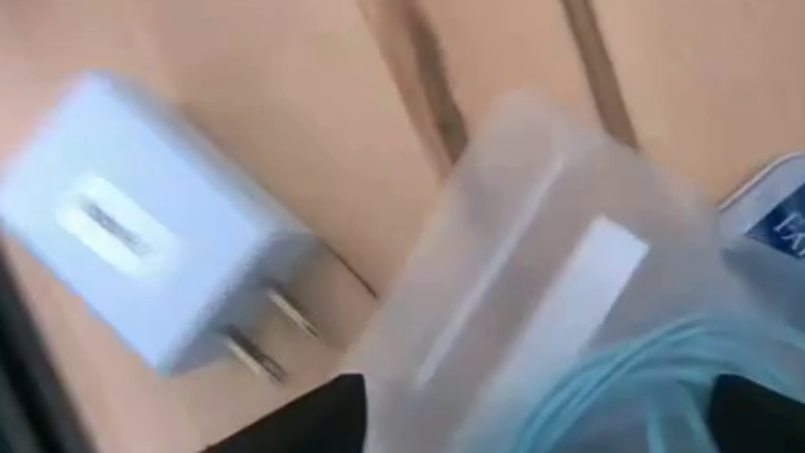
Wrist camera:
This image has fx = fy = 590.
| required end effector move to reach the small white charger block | 71 millimeters left, then 33 millimeters up, then 6 millimeters forward. |
